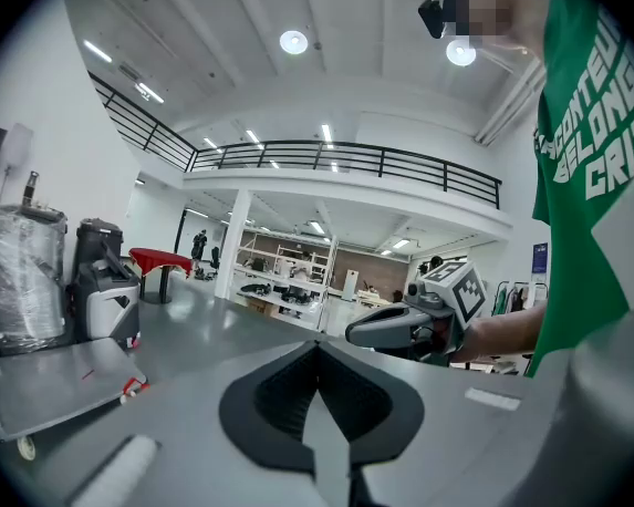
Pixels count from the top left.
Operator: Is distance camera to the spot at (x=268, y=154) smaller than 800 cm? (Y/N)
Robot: Y
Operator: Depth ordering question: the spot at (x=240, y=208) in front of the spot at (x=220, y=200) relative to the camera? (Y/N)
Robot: Y
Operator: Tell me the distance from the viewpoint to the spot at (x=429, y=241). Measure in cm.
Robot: 462 cm
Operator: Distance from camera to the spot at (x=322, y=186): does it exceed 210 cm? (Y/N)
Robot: Y
